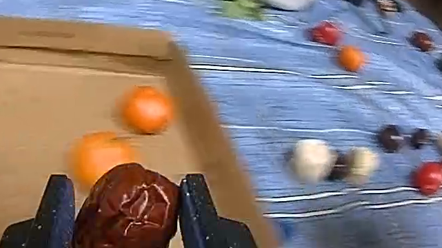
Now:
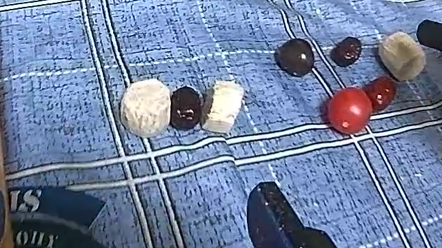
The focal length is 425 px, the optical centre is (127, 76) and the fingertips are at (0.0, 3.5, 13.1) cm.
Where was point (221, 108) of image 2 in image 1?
[360, 166]
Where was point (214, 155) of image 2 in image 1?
[357, 199]
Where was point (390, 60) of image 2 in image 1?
out of view
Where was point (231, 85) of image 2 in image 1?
[365, 152]
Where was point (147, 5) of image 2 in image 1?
[282, 84]
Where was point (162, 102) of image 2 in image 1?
[324, 157]
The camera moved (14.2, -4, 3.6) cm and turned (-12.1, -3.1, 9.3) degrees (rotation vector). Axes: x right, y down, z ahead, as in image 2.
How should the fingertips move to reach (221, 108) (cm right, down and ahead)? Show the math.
Match in image 1: (360, 166)
Lens distortion: too large to triangulate
Depth ~ 23.4 cm
Right of the camera = (x - centre x) * depth / focal length = (221 - 127) * 23.4 / 425 = 5.2 cm
Down from the camera = (y - centre y) * depth / focal length = (108 - 76) * 23.4 / 425 = 1.8 cm
Offset = (right, down, depth) - fingertips = (5.2, 1.8, 23.4) - (0.0, 3.5, 13.1) = (5.2, -1.7, 10.3) cm
If I closed now, would that point be between the fingertips? no
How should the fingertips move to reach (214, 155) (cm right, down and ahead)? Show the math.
Match in image 1: (357, 199)
Lens distortion: too large to triangulate
Depth ~ 23.5 cm
Right of the camera ~ 4.9 cm
Down from the camera ~ 4.5 cm
Offset = (right, down, depth) - fingertips = (4.9, 4.5, 23.5) - (0.0, 3.5, 13.1) = (4.9, 1.0, 10.4) cm
If I closed now, would that point be between the fingertips? no
